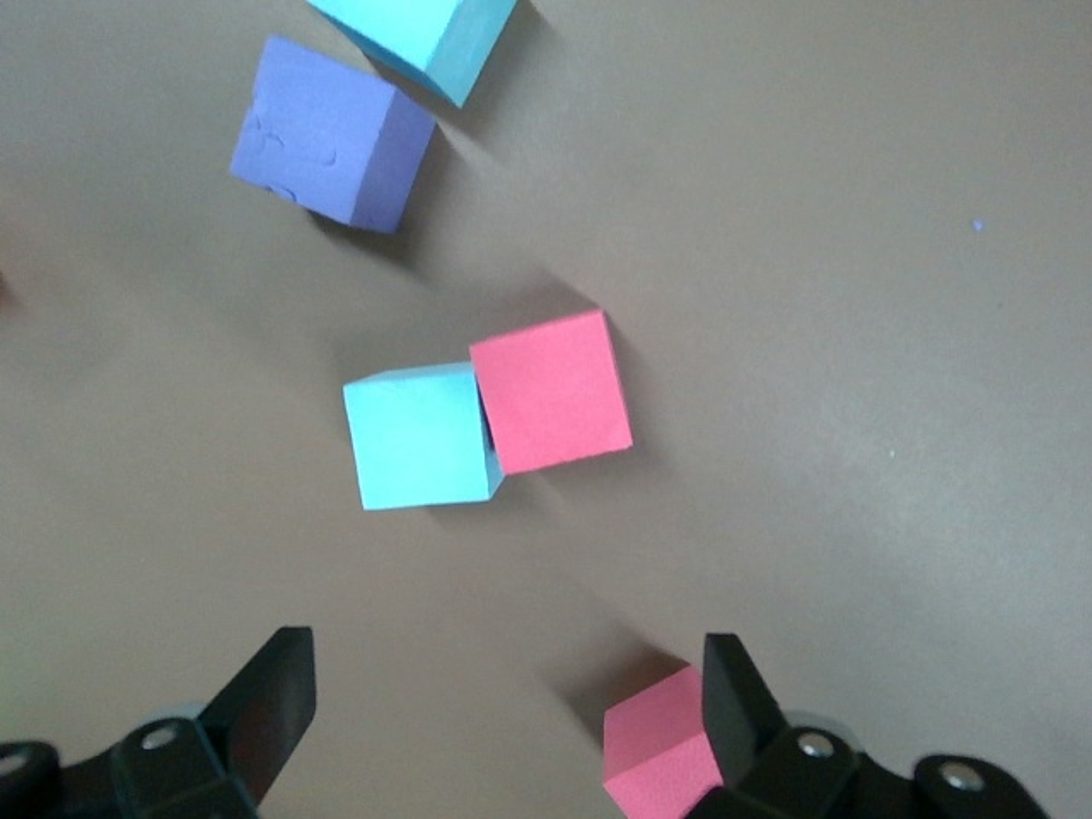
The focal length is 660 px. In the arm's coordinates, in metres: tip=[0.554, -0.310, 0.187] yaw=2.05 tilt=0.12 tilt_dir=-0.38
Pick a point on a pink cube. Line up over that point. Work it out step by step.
Pink cube: pixel (661, 768)
Going straight down, the gripper lands at: (565, 472)
Error right in the picture ≈ 0.049 m
Error up in the picture ≈ -0.133 m
Picture right, in the arm's axes = (cos(yaw), sin(yaw)) = (cos(2.05), sin(2.05)) = (-0.461, 0.887)
Picture up, in the arm's axes = (-sin(yaw), cos(yaw)) = (-0.887, -0.461)
Move = error right × picture right + error up × picture up = 0.049 × (-0.461, 0.887) + (-0.133) × (-0.887, -0.461) = (0.095, 0.105) m
Target = tip + move = (0.554, -0.310) + (0.095, 0.105) = (0.649, -0.205) m
Distance to move = √(0.095² + 0.105²) = 0.142 m
Already lined up (within 0.02 m)? 0.142 ≥ 0.02, so no
